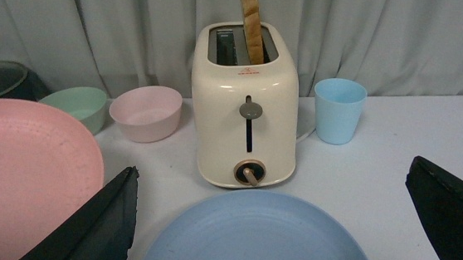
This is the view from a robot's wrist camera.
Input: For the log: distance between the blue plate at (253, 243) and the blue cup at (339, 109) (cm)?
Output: 21
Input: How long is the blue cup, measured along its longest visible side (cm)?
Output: 10
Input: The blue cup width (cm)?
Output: 6
